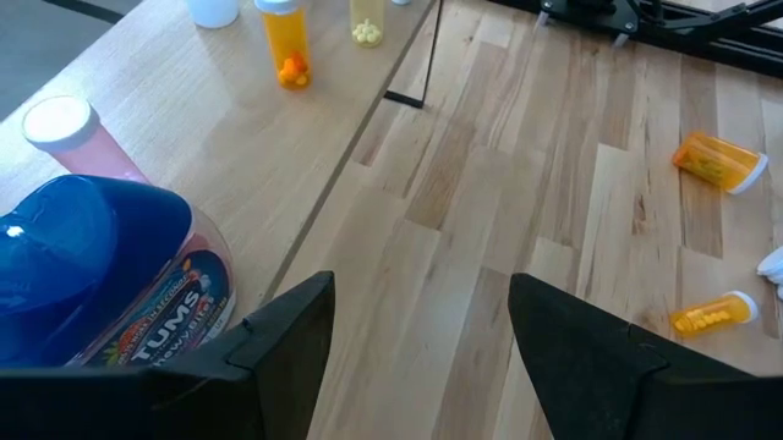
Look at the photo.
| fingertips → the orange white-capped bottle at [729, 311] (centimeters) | 35.9 |
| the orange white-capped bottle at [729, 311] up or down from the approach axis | down |
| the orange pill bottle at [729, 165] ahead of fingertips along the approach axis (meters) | 0.297 |
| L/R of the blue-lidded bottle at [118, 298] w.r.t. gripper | left |
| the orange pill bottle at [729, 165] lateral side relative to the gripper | right |
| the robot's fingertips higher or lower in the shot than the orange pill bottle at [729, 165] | lower |
